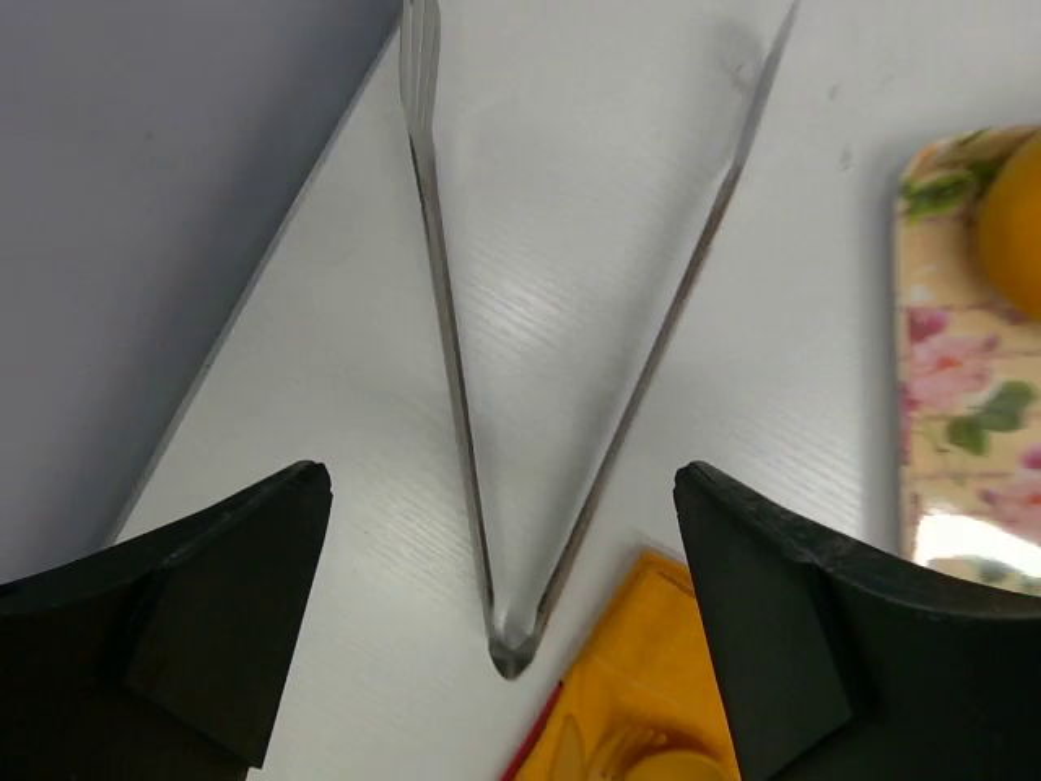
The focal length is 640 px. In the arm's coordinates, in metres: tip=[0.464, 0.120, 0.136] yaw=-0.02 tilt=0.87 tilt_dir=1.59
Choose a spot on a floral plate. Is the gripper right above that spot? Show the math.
Floral plate: pixel (966, 349)
Where the gripper would land: (526, 433)
Offset right in the picture ≈ 0.171 m
Offset up in the picture ≈ 0.032 m
Picture right, in the arm's axes = (cos(yaw), sin(yaw)) = (cos(-0.02), sin(-0.02)) = (1.000, -0.020)
Picture up, in the arm's axes = (-sin(yaw), cos(yaw)) = (0.020, 1.000)
Move = offset right × picture right + offset up × picture up = 0.171 × (1.000, -0.020) + 0.032 × (0.020, 1.000) = (0.172, 0.029) m
New position = tip + move = (0.464, 0.120) + (0.172, 0.029) = (0.636, 0.149) m
Distance to move = √(0.172² + 0.029²) = 0.174 m
Lined up (within 0.02 m)? 0.174 ≥ 0.02, so no
